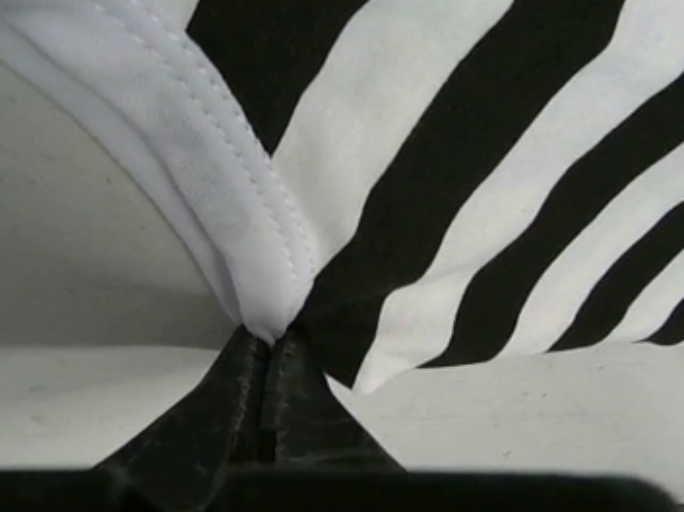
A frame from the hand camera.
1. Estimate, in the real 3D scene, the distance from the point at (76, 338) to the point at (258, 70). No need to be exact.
Approximately 60 millimeters.
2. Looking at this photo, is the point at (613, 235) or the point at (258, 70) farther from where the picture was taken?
The point at (613, 235) sits farther back.
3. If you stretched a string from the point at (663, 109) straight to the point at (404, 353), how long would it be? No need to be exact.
72 millimeters
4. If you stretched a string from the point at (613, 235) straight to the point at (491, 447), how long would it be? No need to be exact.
Estimated: 102 millimeters.
